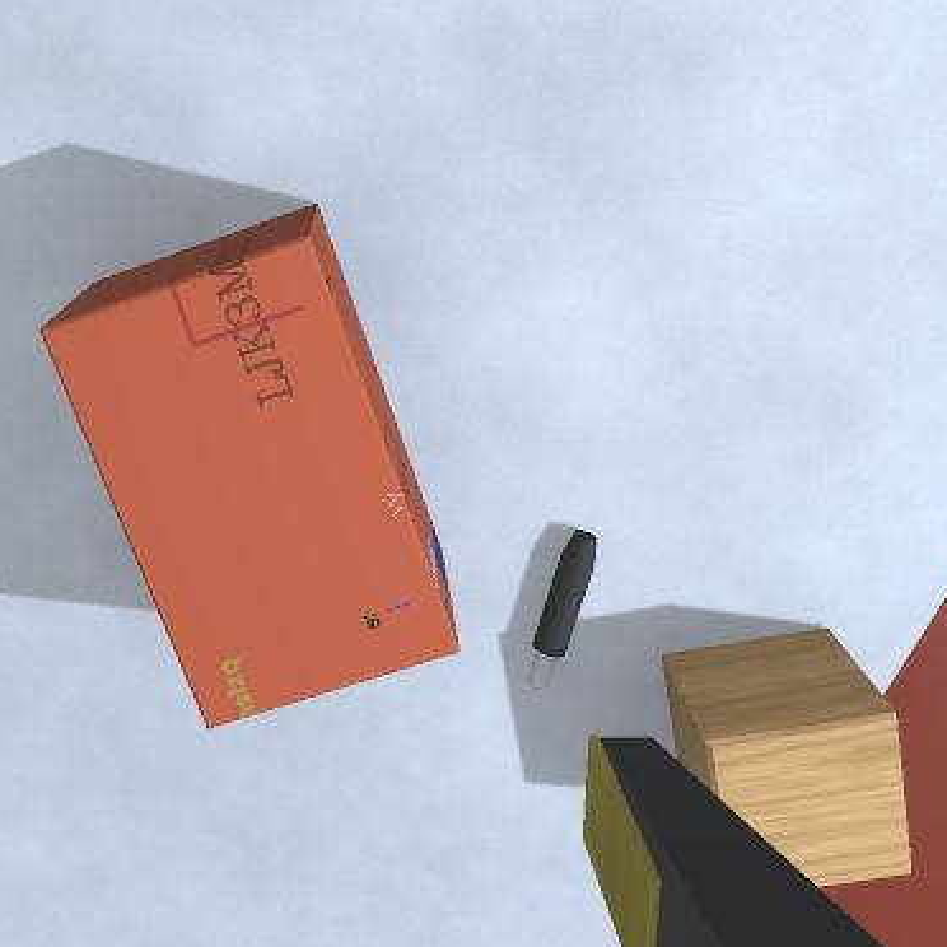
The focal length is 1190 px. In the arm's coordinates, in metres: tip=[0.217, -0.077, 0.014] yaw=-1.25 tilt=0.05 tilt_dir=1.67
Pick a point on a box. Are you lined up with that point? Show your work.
Box: at (258, 467)
Going straight down, the gripper lands at: (275, 481)
Gap right in the image ≈ -0.003 m
Gap up in the image ≈ 0.003 m
Image right, in the arm's axes = (cos(yaw), sin(yaw)) = (cos(-1.25), sin(-1.25)) = (0.315, -0.949)
Image up, in the arm's axes = (-sin(yaw), cos(yaw)) = (0.949, 0.315)
Move = gap right × image right + gap up × image up = -0.003 × (0.315, -0.949) + 0.003 × (0.949, 0.315) = (0.002, 0.004) m
New position = tip + move = (0.217, -0.077) + (0.002, 0.004) = (0.219, -0.073) m
Distance to move = √(0.002² + 0.004²) = 0.004 m
Lined up (within 0.02 m)? 0.004 < 0.02, so yes
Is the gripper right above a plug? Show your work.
Plug: at (563, 607)
Going straight down, the gripper lands at: (275, 481)
Gap right in the image ≈ 0.068 m
Gap up in the image ≈ -0.049 m
Image right, in the arm's axes = (cos(yaw), sin(yaw)) = (cos(-1.25), sin(-1.25)) = (0.315, -0.949)
Image up, in the arm's axes = (-sin(yaw), cos(yaw)) = (0.949, 0.315)
Move = gap right × image right + gap up × image up = 0.068 × (0.315, -0.949) + (-0.049) × (0.949, 0.315) = (-0.025, -0.080) m
New position = tip + move = (0.217, -0.077) + (-0.025, -0.080) = (0.192, -0.157) m
Distance to move = √((-0.025)² + (-0.080)²) = 0.084 m
Lined up (within 0.02 m)? 0.084 ≥ 0.02, so no
